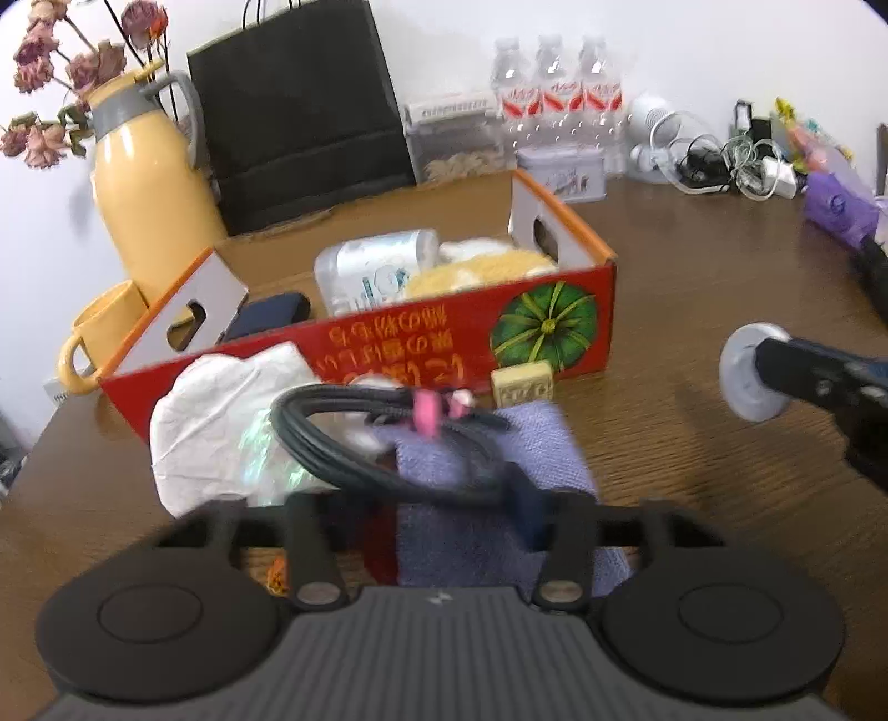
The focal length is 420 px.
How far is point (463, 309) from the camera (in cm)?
19.7
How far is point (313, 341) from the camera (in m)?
0.201
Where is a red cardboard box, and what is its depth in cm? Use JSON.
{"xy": [422, 343], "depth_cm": 20.8}
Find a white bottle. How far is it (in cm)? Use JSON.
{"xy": [371, 265], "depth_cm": 26.6}
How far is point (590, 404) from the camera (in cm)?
21.6
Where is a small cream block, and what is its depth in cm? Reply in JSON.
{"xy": [522, 383], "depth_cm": 21.6}
